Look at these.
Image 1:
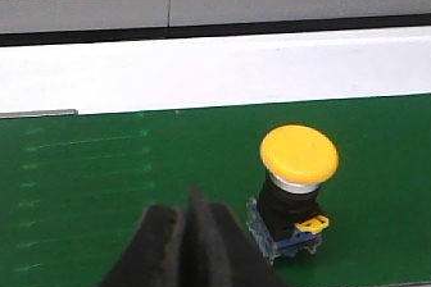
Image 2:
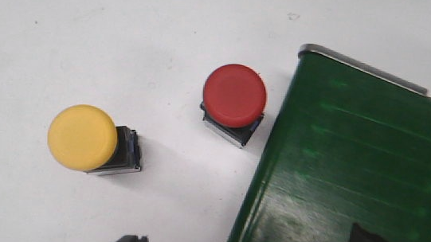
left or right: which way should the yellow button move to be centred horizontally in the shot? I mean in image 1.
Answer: left
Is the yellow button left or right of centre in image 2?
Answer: left
